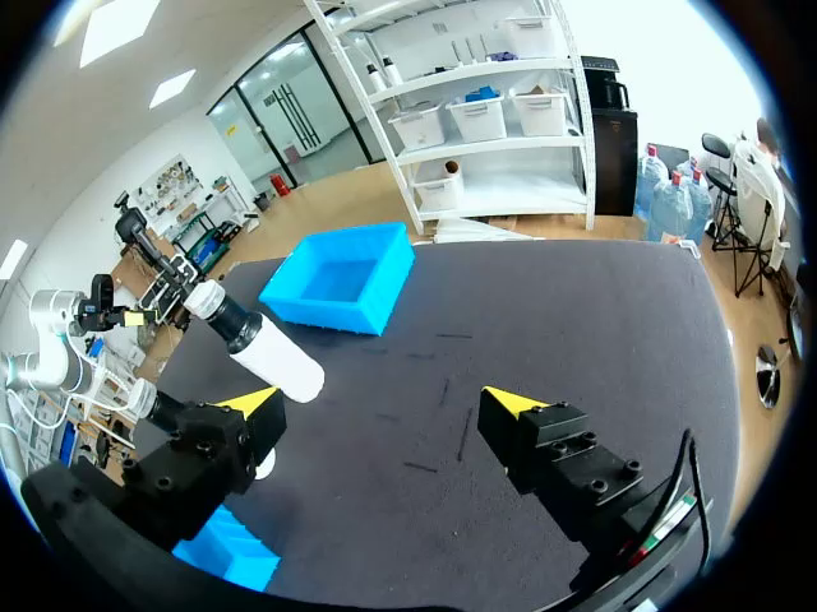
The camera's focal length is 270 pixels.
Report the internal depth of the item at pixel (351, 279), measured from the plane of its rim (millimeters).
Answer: 71
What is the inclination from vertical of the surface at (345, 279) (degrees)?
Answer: 89
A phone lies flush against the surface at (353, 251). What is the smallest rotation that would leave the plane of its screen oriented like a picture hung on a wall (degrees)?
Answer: 6
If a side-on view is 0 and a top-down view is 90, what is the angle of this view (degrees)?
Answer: 46
